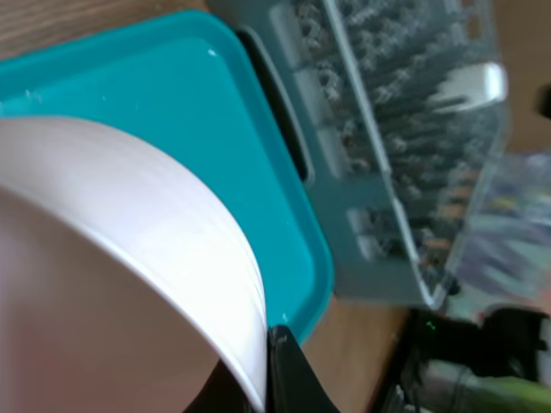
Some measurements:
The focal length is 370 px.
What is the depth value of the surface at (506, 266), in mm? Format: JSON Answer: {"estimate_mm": 1004}
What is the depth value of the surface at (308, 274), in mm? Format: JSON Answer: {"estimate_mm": 391}
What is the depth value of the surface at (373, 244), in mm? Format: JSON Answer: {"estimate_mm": 371}
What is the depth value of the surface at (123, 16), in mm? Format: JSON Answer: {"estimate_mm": 255}
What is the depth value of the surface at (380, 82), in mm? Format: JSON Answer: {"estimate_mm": 504}
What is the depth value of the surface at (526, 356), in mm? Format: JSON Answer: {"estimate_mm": 432}
